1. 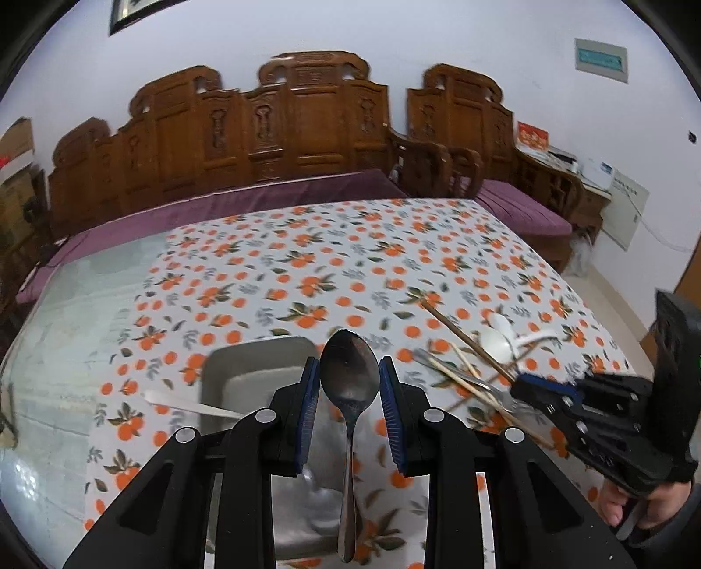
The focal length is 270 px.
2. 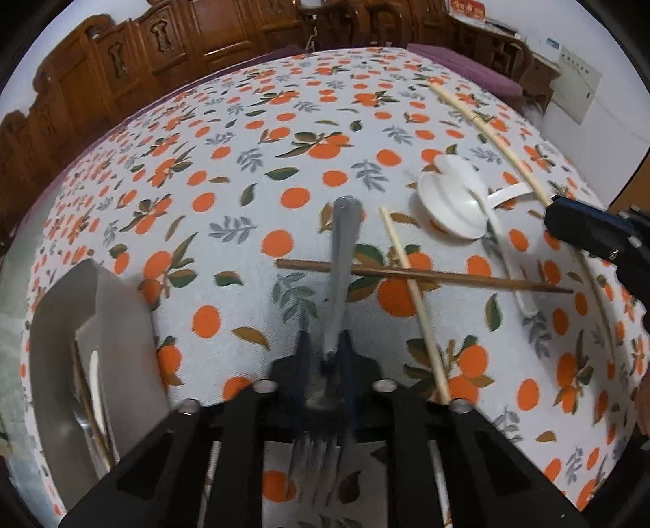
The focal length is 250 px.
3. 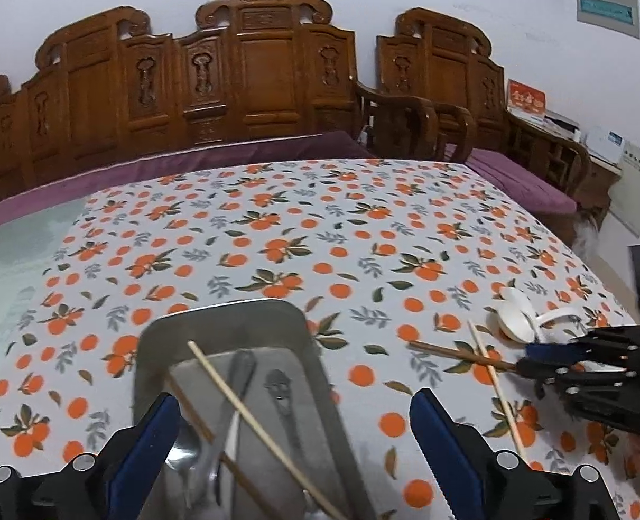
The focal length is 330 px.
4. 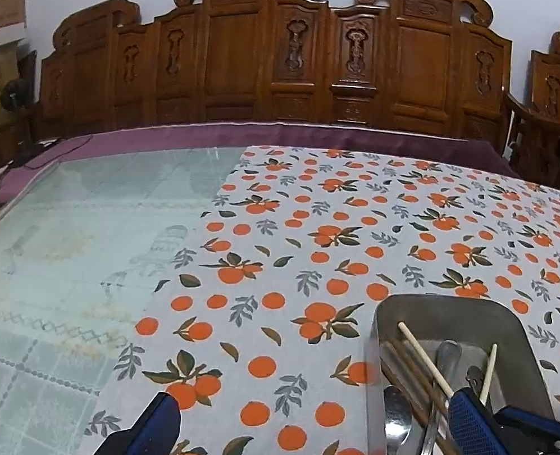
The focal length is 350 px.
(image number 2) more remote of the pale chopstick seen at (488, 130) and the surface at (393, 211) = surface at (393, 211)
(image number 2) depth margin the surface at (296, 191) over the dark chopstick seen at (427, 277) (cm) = 3.7
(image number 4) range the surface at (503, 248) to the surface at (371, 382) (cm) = 29.7
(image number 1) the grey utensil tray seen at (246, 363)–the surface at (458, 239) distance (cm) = 46.9
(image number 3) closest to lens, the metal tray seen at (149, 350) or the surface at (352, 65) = metal tray seen at (149, 350)
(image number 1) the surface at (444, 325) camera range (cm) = 35.1
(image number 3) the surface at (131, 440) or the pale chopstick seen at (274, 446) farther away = pale chopstick seen at (274, 446)
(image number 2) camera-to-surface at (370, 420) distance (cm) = 6.7
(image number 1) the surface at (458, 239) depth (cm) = 52.7
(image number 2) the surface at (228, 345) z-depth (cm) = 13.3
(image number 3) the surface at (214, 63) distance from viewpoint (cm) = 103.0
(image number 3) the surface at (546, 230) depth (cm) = 51.2
